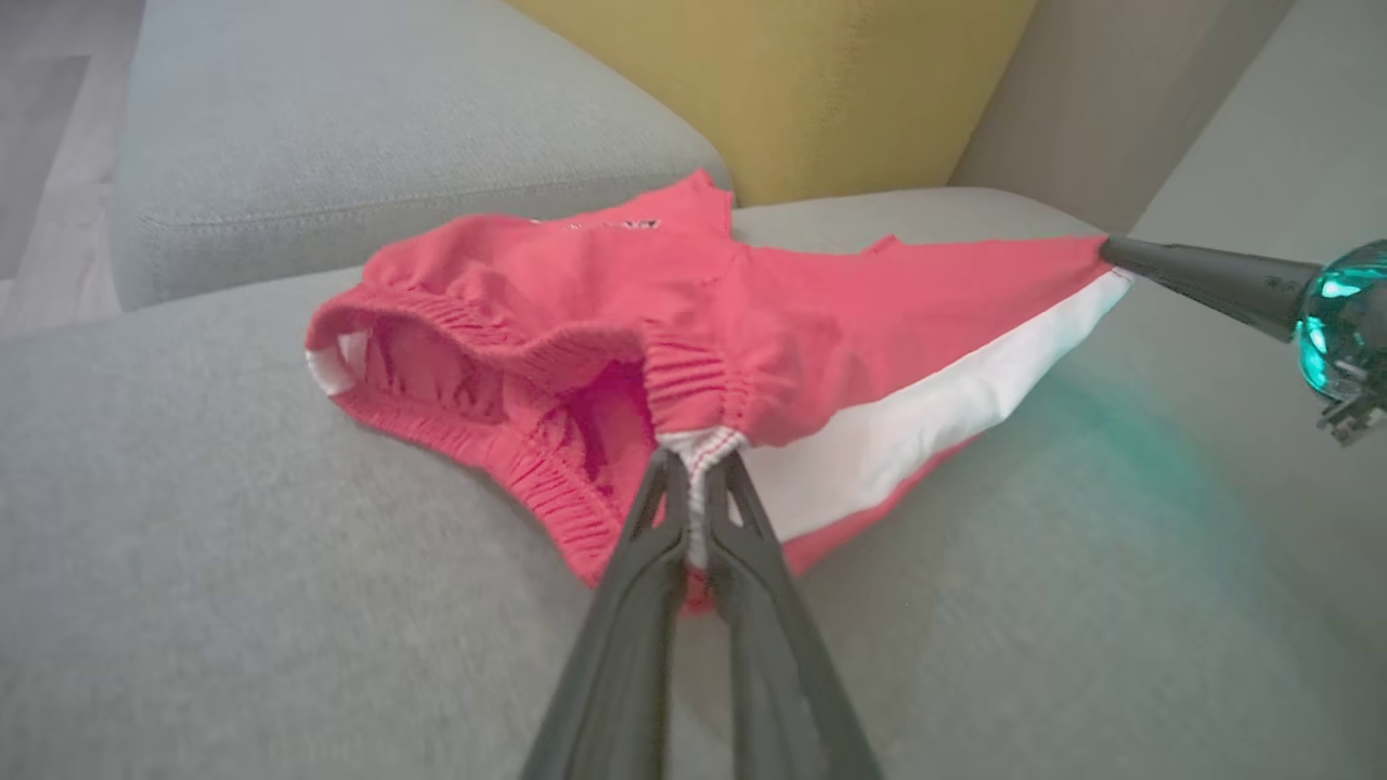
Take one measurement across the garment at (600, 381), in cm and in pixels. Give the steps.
Physical size ≈ 30.5 cm
Endpoints: (334, 399), (1067, 350)
Apparent size = √((1067 - 334)² + (399 - 350)²) = 735 px
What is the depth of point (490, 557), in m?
0.17
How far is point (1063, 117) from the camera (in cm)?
62.0
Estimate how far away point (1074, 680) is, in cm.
18.0
